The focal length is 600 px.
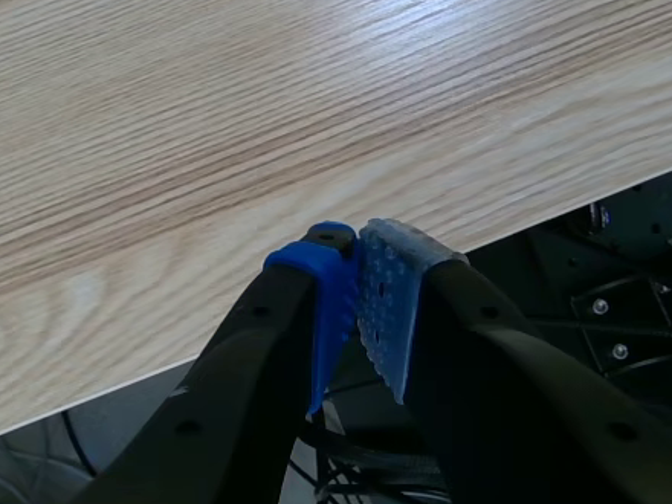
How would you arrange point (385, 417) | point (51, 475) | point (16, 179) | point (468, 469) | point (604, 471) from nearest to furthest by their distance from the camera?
point (604, 471), point (468, 469), point (16, 179), point (385, 417), point (51, 475)

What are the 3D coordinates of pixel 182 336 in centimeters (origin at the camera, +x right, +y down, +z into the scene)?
(-4.4, 2.4, 17.0)

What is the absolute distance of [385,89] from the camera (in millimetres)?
177

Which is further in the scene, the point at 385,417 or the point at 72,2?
the point at 385,417

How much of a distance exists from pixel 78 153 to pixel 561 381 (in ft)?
0.491

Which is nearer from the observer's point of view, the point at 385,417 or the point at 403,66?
the point at 403,66

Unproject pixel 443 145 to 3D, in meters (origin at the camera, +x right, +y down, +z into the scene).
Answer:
(0.031, -0.031, 0.176)

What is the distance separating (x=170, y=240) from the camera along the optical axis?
172 millimetres

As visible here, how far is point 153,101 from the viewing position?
175 millimetres

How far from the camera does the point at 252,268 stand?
172 millimetres

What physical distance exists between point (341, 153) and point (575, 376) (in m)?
0.112

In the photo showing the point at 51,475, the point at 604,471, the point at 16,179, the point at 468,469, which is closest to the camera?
the point at 604,471

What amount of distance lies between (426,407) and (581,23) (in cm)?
13.5

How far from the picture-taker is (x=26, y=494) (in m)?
0.886

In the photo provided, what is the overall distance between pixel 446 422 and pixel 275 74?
11.8 cm

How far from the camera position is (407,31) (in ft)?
0.585

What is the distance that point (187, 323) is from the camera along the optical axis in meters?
0.171

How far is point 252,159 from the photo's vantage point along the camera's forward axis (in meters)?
0.174

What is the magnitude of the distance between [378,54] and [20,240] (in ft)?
0.390

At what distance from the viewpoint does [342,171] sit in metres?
0.175

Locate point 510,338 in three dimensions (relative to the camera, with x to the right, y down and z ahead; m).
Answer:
(0.024, 0.012, 0.084)

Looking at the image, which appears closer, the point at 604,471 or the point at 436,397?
the point at 604,471

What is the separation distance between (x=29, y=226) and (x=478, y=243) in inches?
5.15
